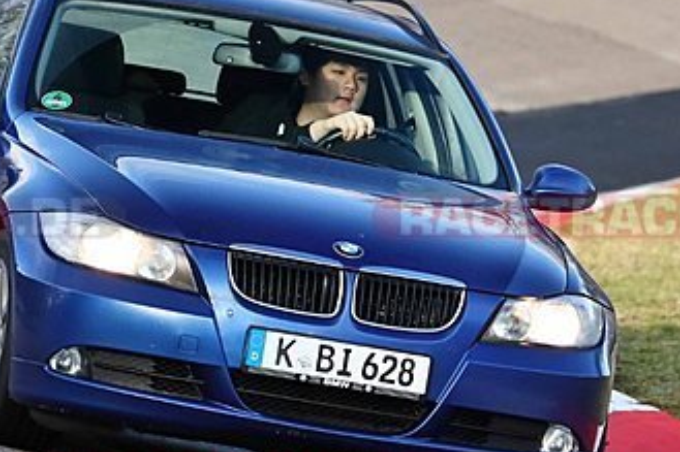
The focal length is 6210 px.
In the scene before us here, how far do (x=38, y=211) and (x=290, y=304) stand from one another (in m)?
0.94

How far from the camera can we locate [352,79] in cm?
2129

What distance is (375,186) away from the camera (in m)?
20.0

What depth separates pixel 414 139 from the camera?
70.3 ft

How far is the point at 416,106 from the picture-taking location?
2168 centimetres

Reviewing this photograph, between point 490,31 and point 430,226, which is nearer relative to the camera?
point 430,226

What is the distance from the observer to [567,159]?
3790 centimetres

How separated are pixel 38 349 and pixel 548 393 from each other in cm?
165

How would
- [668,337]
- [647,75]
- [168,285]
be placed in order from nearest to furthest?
1. [168,285]
2. [668,337]
3. [647,75]

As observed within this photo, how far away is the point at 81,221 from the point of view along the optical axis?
1866cm

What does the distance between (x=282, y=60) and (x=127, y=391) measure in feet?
10.8

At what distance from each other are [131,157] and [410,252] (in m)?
1.14

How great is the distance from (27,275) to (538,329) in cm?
162

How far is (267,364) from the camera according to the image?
60.1ft

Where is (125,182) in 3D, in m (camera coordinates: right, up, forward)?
(-0.66, 0.13, 18.98)

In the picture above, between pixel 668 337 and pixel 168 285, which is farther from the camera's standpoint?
pixel 668 337

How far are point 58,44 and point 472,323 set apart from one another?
2.89 meters

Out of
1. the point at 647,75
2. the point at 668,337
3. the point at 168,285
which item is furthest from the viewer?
the point at 647,75

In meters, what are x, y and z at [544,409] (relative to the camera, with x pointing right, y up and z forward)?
(0.63, -0.56, 18.99)

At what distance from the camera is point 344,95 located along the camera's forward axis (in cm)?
2119

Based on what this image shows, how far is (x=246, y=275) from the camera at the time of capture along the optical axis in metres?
18.4

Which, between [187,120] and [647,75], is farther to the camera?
[647,75]

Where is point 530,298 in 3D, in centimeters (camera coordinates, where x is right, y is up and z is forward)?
(58, -22, 1902)
